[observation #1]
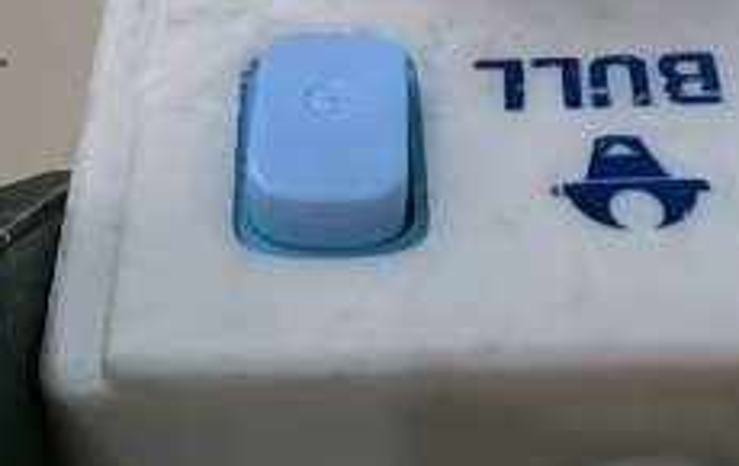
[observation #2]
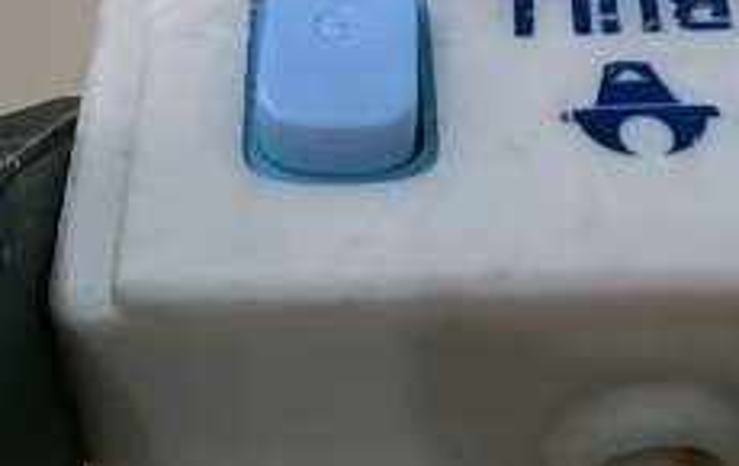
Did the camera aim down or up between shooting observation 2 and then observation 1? up
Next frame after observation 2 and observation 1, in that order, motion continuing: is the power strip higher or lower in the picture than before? lower
